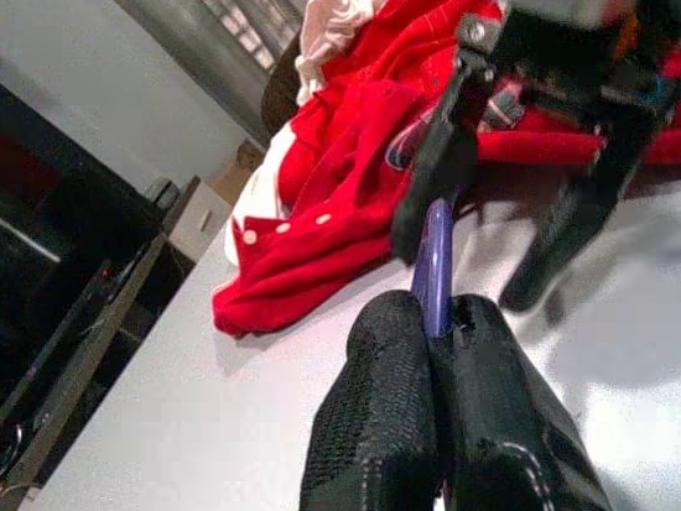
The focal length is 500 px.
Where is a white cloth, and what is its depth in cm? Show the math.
Location: (336, 16)
Edge pixels: (304, 16), (346, 47)
Apparent size = √((346 − 304)² + (47 − 16)²) = 52 px
True size ≈ 5.8 cm
Depth = focal length × true size ÷ apparent size = 500 × 5.8 ÷ 52 = 55.8 cm
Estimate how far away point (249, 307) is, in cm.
41.0
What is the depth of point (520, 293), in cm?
19.7
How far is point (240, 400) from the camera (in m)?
0.383
